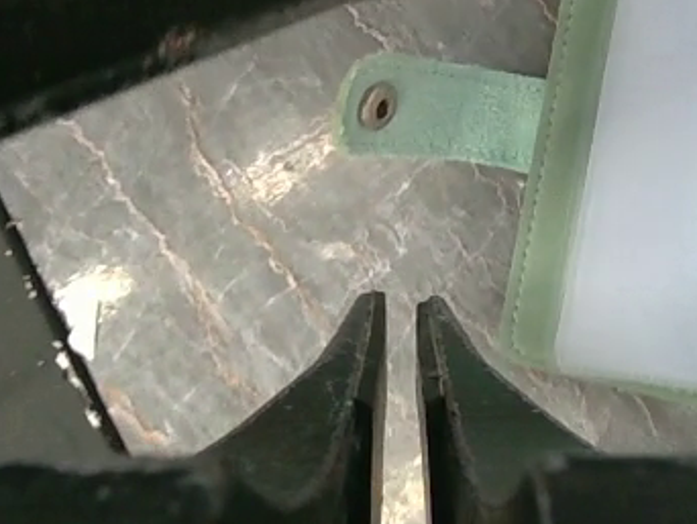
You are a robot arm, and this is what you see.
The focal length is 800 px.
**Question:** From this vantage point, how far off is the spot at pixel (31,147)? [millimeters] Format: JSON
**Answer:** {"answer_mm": 233}

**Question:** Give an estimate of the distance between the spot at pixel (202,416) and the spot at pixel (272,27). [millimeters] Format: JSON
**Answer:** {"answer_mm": 164}

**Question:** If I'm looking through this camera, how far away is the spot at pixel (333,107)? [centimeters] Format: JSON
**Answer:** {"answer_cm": 20}

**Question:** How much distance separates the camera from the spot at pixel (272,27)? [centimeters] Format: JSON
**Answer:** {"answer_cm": 8}

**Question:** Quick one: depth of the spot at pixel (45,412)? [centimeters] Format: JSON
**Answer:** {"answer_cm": 24}

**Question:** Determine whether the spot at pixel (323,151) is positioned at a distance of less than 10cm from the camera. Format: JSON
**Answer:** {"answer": false}

